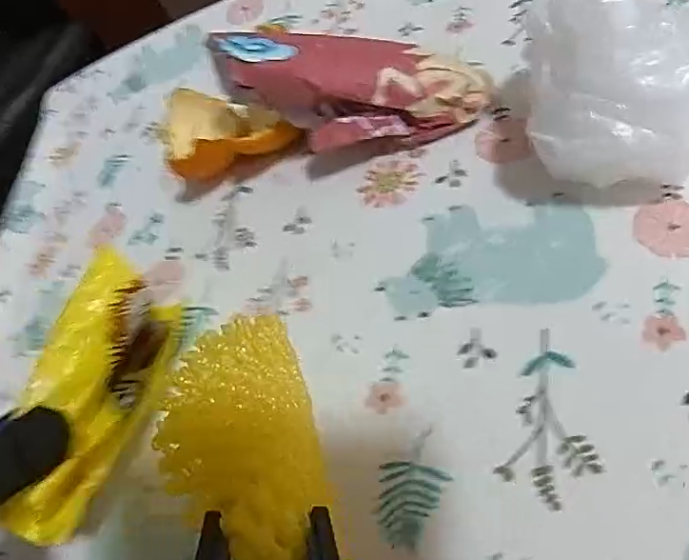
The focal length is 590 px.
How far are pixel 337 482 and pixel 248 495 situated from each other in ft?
0.162

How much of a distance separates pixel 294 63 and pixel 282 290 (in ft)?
0.253

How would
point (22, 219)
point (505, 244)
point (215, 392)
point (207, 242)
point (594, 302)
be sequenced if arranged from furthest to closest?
point (22, 219) > point (207, 242) > point (505, 244) > point (594, 302) > point (215, 392)

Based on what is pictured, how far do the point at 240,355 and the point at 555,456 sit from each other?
0.079m

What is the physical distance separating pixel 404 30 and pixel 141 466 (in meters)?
0.208

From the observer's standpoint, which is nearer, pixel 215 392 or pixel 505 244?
pixel 215 392

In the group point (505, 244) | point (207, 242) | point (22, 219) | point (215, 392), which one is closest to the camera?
point (215, 392)

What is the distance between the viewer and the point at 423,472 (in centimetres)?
14.2

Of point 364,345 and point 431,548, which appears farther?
point 364,345

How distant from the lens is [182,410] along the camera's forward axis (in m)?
0.123

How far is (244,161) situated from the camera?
242 mm

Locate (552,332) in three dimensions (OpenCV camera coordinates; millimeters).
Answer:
(55, 12, 149)

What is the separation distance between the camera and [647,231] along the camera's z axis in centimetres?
15.2

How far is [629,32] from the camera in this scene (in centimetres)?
13.1

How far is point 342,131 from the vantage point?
0.197m

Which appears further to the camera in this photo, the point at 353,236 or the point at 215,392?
the point at 353,236

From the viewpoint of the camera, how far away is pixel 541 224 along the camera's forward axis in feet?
0.550

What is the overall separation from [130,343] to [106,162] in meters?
0.160

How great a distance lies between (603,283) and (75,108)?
1.065 ft

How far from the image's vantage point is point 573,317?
0.486ft

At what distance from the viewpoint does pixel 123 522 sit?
0.170m

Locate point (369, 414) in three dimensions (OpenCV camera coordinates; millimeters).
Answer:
(7, 37, 157)

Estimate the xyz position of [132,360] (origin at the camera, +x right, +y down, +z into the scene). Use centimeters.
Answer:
(-6.6, 2.4, 17.5)
